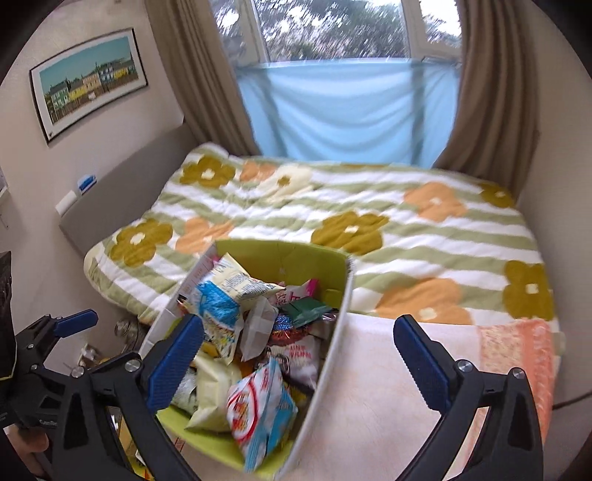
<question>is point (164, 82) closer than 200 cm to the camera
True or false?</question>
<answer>True</answer>
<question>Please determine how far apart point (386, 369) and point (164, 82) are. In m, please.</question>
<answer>1.819 m</answer>
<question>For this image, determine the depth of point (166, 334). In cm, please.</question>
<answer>29.6 cm</answer>
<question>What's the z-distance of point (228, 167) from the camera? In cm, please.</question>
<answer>118.1 cm</answer>
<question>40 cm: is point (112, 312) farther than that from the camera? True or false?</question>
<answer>True</answer>
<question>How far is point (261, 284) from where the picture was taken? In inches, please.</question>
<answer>11.1 in</answer>
